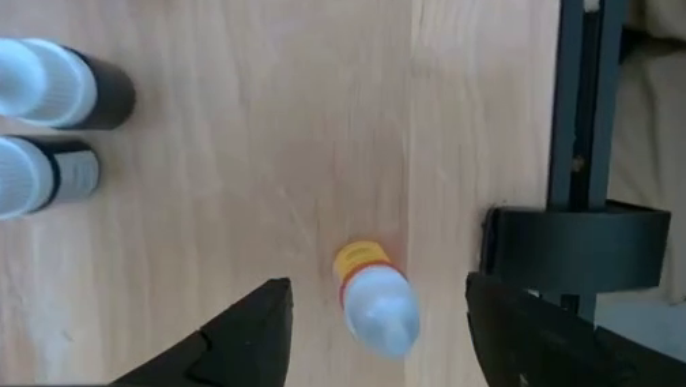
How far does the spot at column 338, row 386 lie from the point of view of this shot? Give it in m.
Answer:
roughly 0.138 metres
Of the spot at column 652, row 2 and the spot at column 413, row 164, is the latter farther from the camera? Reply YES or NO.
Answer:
NO
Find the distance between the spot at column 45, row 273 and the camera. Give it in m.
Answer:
roughly 0.123 metres
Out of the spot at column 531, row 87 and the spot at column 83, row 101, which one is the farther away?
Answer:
the spot at column 531, row 87
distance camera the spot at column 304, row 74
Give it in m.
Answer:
roughly 0.125 metres
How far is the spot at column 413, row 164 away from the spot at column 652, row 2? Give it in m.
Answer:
roughly 0.403 metres
